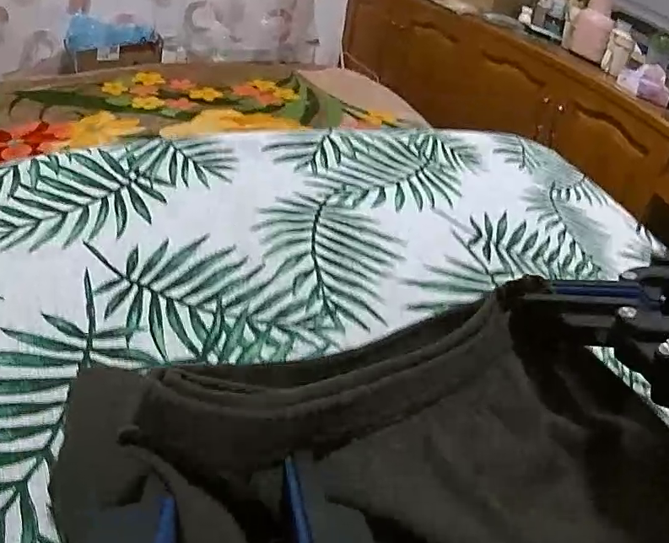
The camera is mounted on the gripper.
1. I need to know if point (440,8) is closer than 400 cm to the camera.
Yes
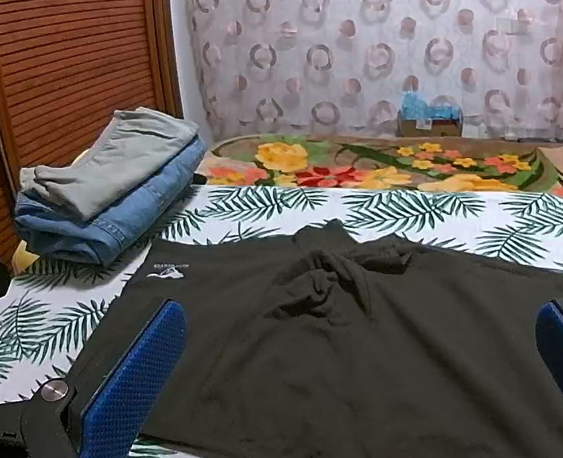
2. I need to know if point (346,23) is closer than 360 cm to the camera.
Yes
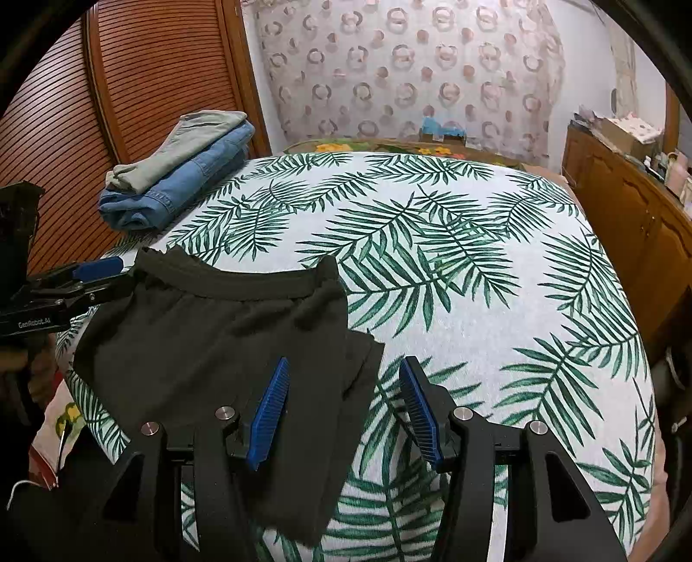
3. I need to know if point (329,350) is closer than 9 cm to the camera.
No
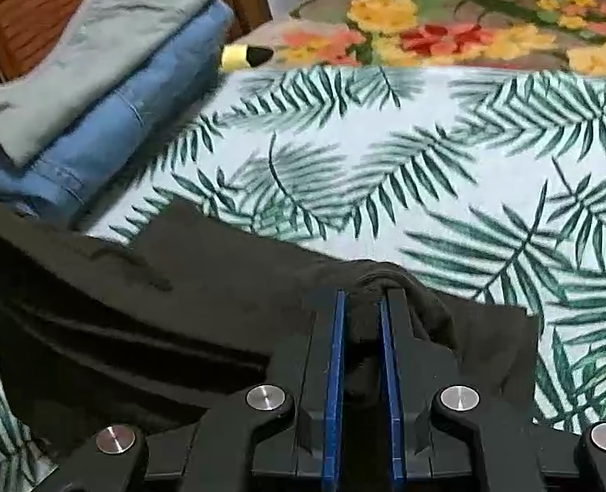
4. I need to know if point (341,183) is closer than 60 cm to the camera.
Yes
